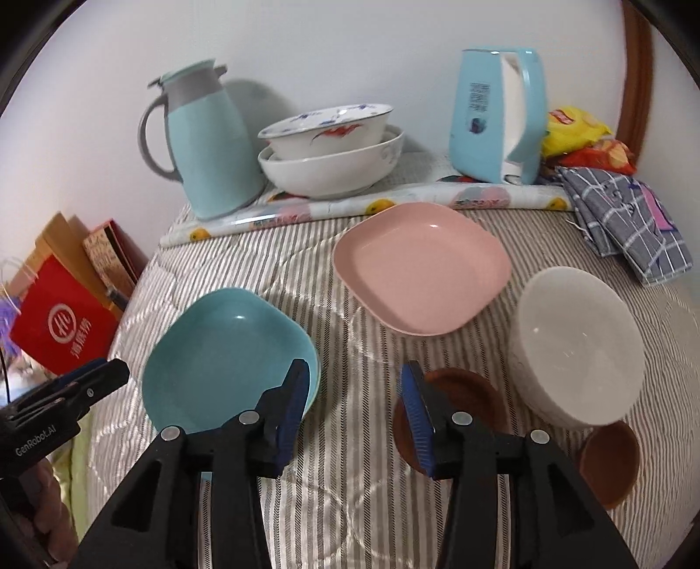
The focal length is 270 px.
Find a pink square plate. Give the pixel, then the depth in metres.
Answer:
[420, 267], 0.252 metres

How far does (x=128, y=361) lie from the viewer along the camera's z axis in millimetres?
226

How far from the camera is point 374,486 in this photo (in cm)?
14.6

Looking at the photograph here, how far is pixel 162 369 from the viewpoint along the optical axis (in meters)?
0.186

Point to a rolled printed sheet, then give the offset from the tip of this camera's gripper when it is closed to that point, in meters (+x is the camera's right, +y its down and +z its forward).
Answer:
(350, 206), offset (-0.006, -0.141, 0.166)

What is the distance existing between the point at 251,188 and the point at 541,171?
1.517 ft

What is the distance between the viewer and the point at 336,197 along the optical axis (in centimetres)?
30.7

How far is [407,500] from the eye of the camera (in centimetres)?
13.7

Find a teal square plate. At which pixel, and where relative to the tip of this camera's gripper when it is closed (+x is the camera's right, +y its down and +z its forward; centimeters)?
(228, 350), offset (-11.1, 0.9, 8.1)

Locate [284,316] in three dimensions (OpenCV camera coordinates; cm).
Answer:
(-5.3, 1.4, 19.4)

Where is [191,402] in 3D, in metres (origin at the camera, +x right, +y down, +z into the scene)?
(-0.138, 0.088, 0.185)

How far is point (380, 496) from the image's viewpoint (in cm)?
14.1

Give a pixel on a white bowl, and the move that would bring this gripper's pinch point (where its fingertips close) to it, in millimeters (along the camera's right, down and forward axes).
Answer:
(573, 346), offset (192, 6, 49)

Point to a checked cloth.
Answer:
(626, 219)

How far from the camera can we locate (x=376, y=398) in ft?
0.606

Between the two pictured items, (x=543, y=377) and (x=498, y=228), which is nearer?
(x=543, y=377)

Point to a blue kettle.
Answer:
[499, 114]

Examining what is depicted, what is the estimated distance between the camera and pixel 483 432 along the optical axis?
0.067 m

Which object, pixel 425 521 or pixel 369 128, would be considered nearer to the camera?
pixel 425 521

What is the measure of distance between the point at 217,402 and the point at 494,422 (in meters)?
0.205

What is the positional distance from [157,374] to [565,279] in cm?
34.3

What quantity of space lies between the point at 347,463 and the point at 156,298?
301 mm
